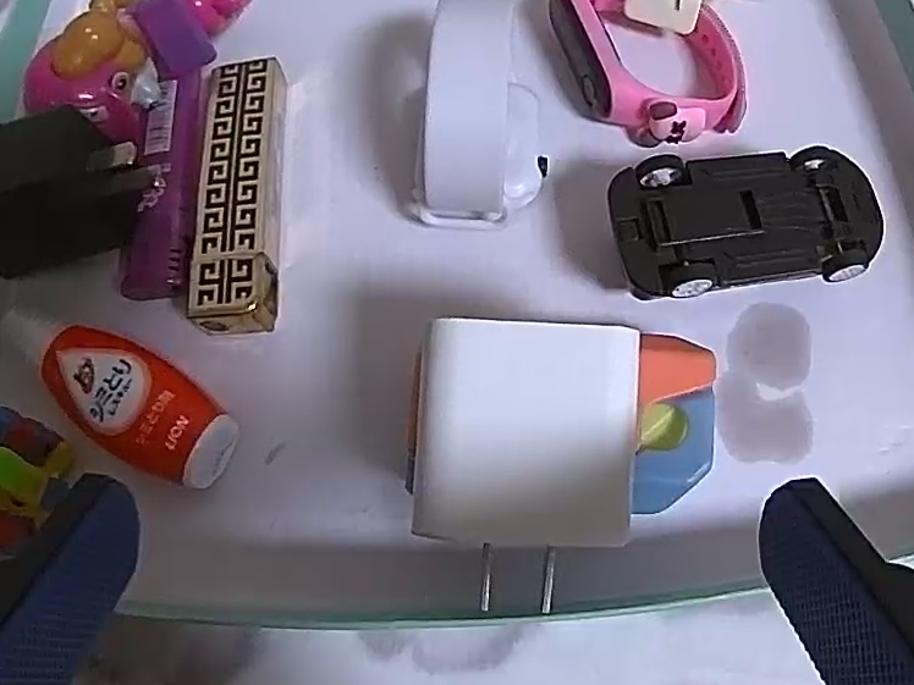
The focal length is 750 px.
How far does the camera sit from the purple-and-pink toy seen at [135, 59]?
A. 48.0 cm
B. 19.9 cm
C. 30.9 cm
B
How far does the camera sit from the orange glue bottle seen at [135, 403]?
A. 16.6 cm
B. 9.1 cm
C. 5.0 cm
A
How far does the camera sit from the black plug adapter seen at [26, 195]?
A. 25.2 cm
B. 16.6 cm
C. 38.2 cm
B
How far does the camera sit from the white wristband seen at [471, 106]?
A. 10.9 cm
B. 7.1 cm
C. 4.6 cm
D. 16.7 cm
D
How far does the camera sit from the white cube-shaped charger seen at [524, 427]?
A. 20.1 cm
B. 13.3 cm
B
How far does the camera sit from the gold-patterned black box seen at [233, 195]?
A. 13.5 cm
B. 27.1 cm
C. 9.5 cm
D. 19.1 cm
D
